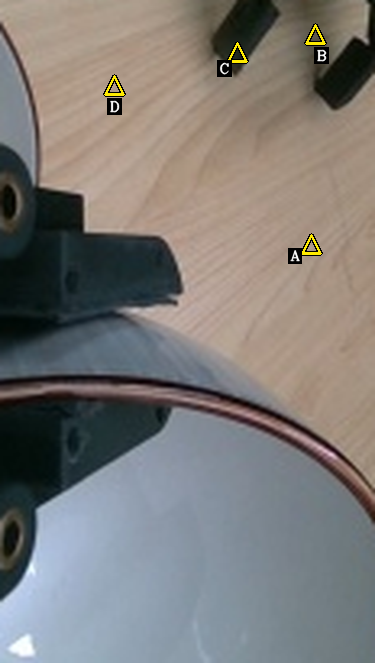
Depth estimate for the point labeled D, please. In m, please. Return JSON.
{"result_m": 0.323}
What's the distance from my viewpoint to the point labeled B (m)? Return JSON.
{"result_m": 0.428}
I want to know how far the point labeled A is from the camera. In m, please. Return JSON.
{"result_m": 0.450}
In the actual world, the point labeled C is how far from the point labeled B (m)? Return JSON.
{"result_m": 0.105}
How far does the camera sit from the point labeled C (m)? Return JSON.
{"result_m": 0.350}
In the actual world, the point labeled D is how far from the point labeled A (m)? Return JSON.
{"result_m": 0.180}
